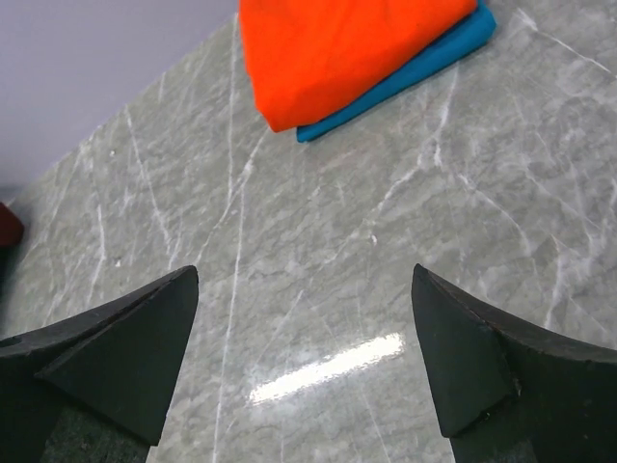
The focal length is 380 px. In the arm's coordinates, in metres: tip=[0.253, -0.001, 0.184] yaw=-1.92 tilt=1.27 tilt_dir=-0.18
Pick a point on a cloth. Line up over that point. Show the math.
Cloth: pixel (472, 33)
Going straight down, the gripper lands at: (425, 321)
Gap right in the picture ~ 0.071 m
Gap up in the picture ~ 0.240 m
Picture right, in the arm's axes = (cos(yaw), sin(yaw)) = (cos(-1.92), sin(-1.92)) = (-0.342, -0.940)
Picture up, in the arm's axes = (-sin(yaw), cos(yaw)) = (0.940, -0.342)
Move = gap right * picture right + gap up * picture up = 0.071 * (-0.342, -0.940) + 0.240 * (0.940, -0.342) = (0.201, -0.149) m
Target = tip + move = (0.253, -0.001) + (0.201, -0.149) = (0.454, -0.150) m
Length of the move = sqrt(0.201**2 + (-0.149)**2) = 0.250 m
Lined up to begin with (within 0.02 m)? 0.250 >= 0.02, so no
